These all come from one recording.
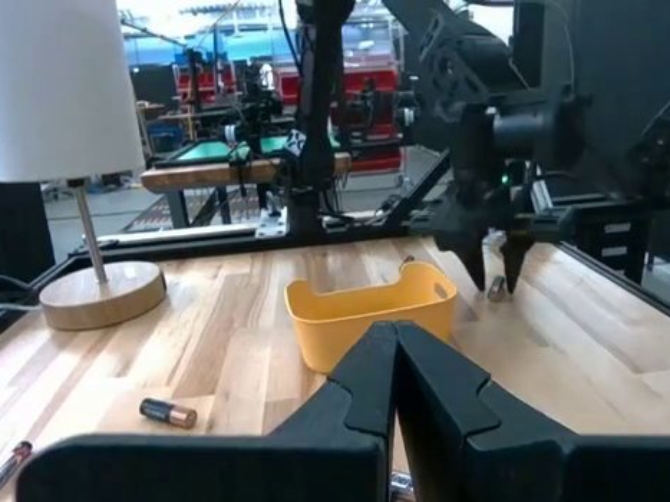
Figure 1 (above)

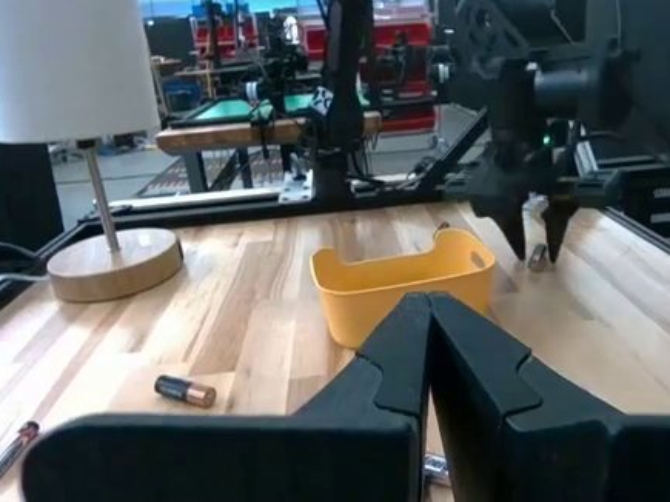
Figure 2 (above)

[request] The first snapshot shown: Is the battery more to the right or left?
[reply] Left
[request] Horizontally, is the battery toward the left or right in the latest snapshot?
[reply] Left
